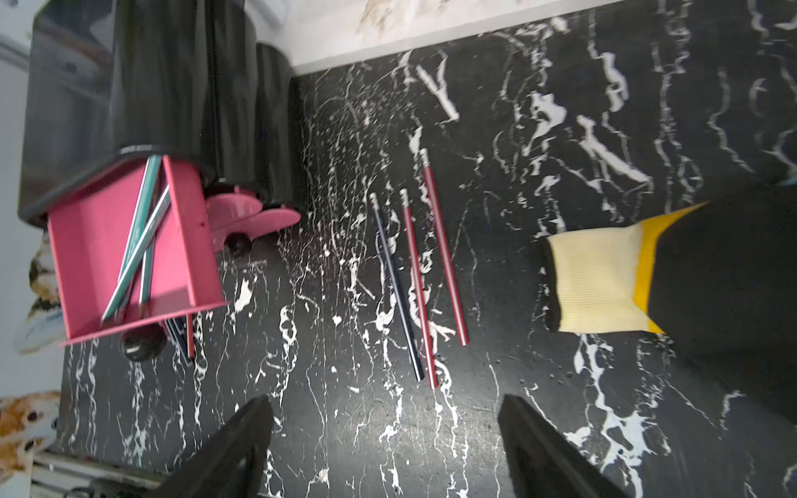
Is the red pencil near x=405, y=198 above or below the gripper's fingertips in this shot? above
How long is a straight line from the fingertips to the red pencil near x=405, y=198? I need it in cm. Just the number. 22.8
